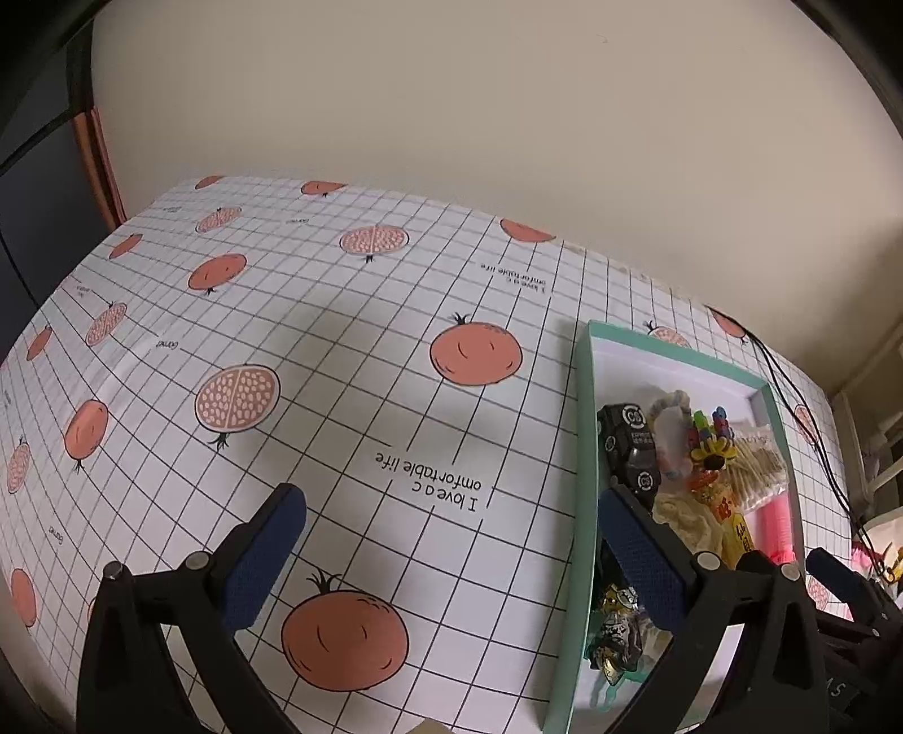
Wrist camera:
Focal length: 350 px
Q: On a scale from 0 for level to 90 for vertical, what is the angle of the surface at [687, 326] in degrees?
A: 0
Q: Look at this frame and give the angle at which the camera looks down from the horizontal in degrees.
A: 52
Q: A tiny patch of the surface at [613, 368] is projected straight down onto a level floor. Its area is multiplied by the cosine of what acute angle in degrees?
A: 4
